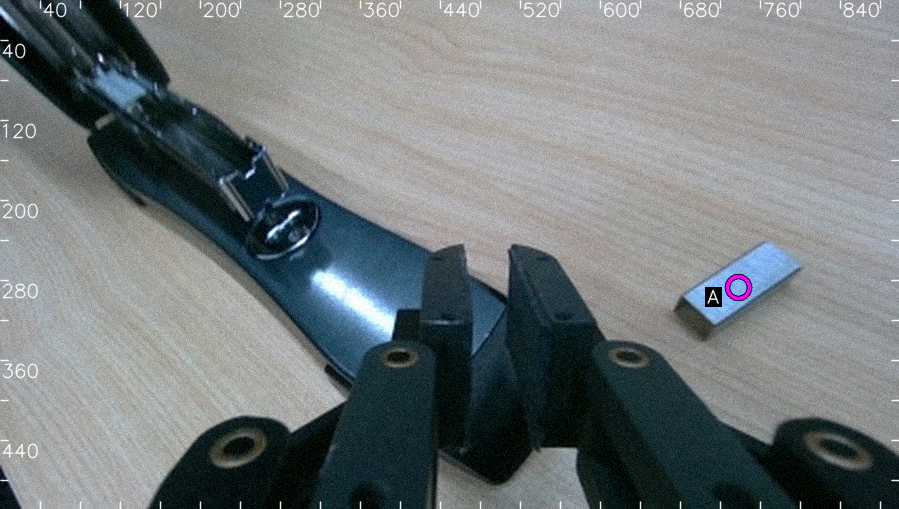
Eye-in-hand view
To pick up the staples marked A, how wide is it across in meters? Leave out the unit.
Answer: 0.013
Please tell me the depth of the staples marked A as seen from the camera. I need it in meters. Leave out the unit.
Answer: 0.135
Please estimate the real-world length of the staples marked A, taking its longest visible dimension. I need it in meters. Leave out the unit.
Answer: 0.037
